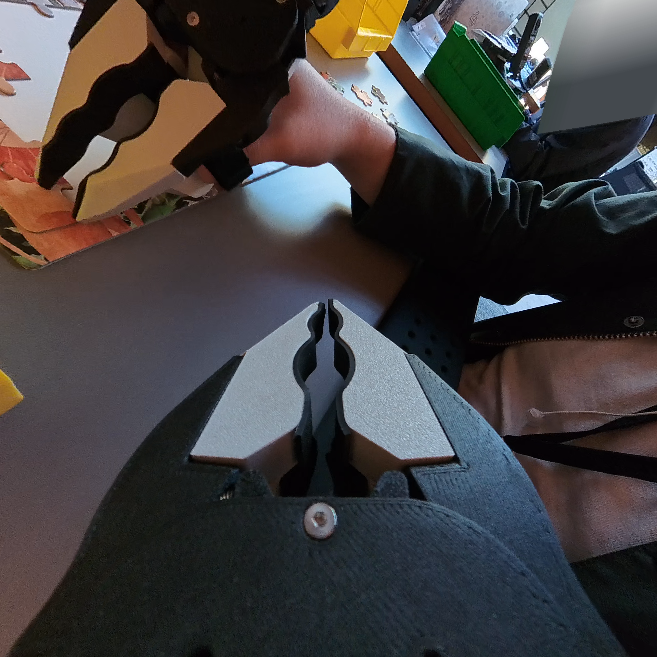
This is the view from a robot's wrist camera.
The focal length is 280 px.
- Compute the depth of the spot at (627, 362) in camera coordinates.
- 23.7 centimeters
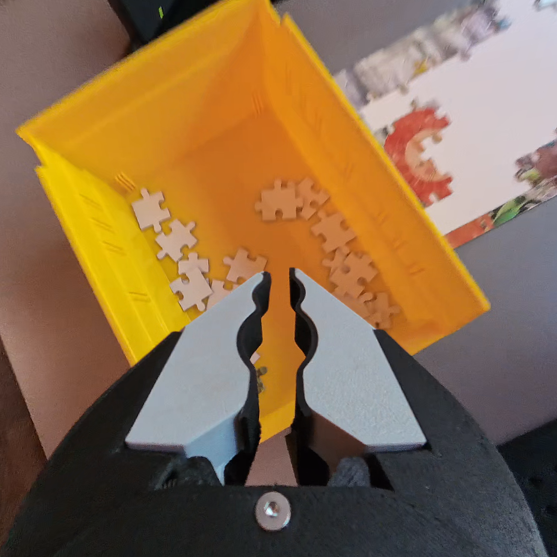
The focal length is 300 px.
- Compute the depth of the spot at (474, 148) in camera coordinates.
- 30.3 centimeters
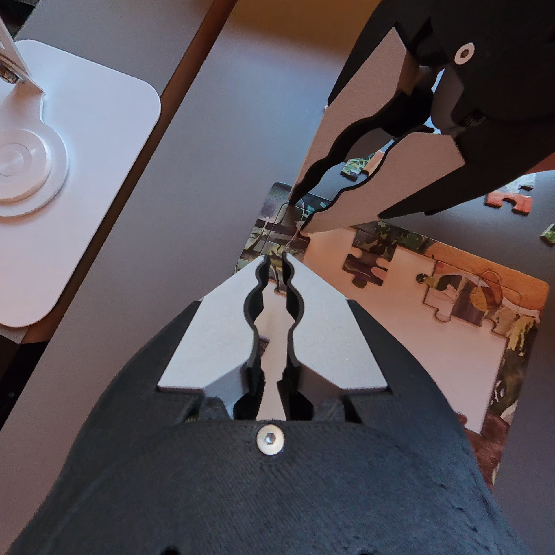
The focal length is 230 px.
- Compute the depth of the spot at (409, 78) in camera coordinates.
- 10.5 centimeters
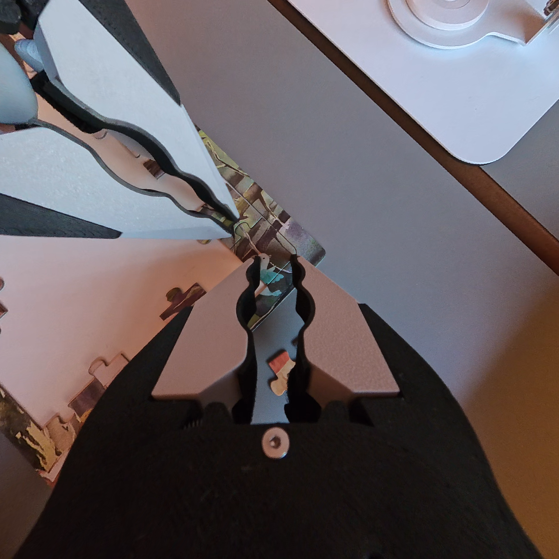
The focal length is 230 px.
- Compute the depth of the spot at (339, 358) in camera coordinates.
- 7.3 centimeters
